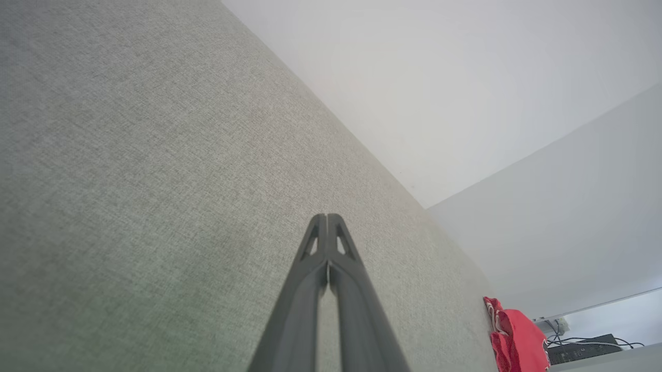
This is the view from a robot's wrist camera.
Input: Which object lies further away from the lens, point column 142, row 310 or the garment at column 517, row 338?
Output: The garment at column 517, row 338.
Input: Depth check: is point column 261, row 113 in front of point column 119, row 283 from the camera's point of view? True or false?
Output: False.
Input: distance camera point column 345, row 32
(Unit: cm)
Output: Approx. 52.8 centimeters.
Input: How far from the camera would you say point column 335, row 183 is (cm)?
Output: Approx. 28.2 centimeters.
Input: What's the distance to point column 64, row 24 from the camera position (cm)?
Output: Approx. 15.8 centimeters.
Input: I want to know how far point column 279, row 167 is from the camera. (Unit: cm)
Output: Approx. 23.2 centimeters.
